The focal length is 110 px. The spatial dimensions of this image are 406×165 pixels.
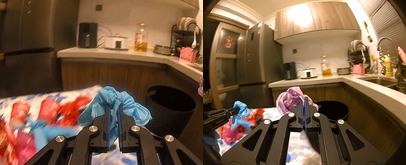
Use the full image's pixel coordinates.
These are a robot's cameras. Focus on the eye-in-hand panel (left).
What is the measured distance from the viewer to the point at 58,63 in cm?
93.7

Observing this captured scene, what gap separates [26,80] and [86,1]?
121.3 centimetres

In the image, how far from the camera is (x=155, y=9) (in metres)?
1.106

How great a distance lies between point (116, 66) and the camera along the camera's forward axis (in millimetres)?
912

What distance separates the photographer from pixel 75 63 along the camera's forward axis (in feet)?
3.061

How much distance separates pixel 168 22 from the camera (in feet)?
3.769

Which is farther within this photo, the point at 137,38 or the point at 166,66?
the point at 137,38

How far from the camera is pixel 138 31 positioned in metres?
1.093

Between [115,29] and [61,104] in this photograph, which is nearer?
[61,104]

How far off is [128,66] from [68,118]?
0.733 metres

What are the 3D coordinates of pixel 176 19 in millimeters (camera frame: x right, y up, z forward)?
(1060, 920, 1101)

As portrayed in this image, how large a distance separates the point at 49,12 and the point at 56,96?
0.654m

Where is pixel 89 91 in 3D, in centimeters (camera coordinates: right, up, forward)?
(-6.7, -4.7, 58.4)

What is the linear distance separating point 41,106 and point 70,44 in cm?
100.9

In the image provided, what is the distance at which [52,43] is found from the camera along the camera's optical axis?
0.793 meters

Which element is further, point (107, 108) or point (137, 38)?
point (137, 38)

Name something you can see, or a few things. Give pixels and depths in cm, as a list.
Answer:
- black trash bin (171,105): 46.3 cm
- crumpled blue plastic bag (128,107): 12.3 cm
- grey fridge (31,36): 73.5 cm

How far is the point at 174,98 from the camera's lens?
17.49 inches
